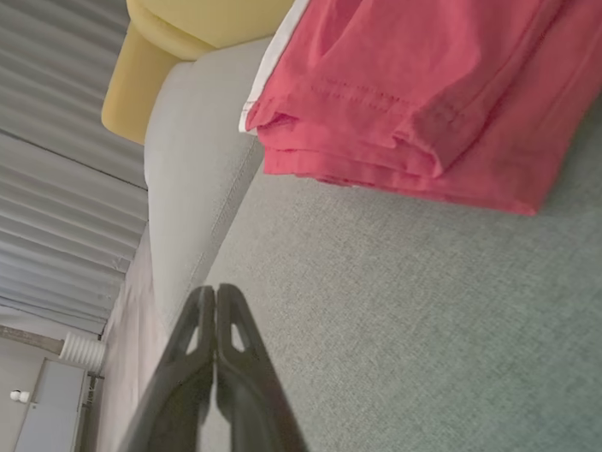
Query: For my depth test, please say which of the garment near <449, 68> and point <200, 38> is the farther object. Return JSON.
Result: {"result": "point <200, 38>"}
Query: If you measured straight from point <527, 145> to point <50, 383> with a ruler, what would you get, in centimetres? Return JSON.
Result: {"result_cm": 324.5}
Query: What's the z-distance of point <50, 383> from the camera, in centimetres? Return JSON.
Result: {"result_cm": 259.6}
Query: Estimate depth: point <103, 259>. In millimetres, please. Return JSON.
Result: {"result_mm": 3776}
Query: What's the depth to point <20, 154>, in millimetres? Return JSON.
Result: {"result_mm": 3249}
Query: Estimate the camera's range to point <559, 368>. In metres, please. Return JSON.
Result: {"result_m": 0.140}
